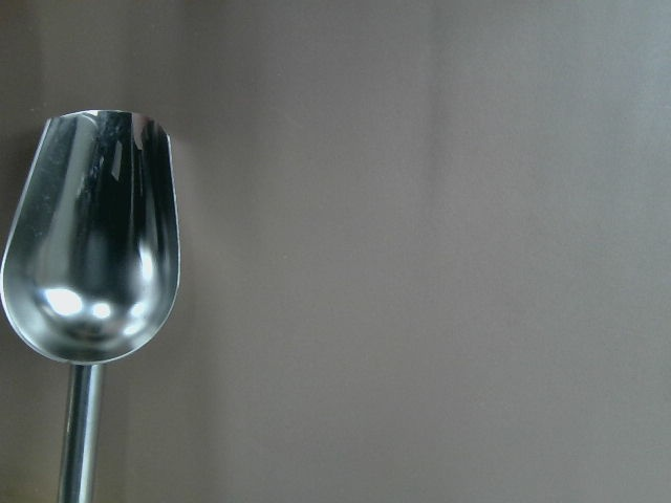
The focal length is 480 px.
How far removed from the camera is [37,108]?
28.8cm

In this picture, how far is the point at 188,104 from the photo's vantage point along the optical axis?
29.5cm

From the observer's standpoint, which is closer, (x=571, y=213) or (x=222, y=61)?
(x=222, y=61)

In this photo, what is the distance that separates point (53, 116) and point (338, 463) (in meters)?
0.289

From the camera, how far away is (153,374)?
31.7cm

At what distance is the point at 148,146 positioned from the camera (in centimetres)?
28.1

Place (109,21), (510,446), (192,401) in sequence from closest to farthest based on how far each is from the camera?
(109,21) → (192,401) → (510,446)

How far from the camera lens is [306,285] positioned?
1.039 ft

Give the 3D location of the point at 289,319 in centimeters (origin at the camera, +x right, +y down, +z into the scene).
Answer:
(-3.1, 4.6, 31.9)

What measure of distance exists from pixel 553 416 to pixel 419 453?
0.099m

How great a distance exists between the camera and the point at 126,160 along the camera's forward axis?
280 mm

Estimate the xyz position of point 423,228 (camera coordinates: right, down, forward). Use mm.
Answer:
(56, -14, 318)

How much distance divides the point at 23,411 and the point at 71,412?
0.074 m

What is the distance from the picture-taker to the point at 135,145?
281 mm

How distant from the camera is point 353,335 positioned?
32.4cm

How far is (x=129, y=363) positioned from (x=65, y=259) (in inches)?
3.24

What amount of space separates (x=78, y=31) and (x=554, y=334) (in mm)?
359

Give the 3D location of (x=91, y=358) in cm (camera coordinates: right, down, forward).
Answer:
(-13.5, 6.0, 26.6)

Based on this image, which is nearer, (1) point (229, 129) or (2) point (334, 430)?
(1) point (229, 129)

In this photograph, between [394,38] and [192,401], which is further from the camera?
[192,401]

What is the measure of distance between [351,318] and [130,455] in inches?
6.87

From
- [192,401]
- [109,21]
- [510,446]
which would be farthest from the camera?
[510,446]

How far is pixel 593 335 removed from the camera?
0.338 meters
